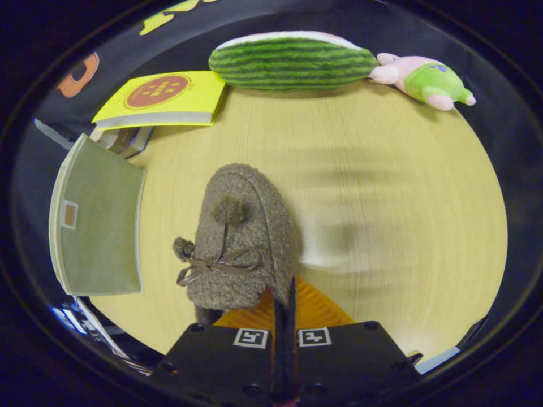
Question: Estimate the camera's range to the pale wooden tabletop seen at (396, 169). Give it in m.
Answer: Maybe 0.194 m.

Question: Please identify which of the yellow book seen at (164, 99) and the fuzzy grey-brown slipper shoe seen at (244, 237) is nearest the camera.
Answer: That's the fuzzy grey-brown slipper shoe.

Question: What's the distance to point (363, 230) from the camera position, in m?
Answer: It's roughly 0.181 m from the lens.

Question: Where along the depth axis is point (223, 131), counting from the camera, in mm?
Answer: The depth is 279 mm.

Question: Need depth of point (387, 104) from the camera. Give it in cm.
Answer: 23.3 cm or so.

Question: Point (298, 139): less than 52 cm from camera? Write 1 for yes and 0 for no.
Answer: 1

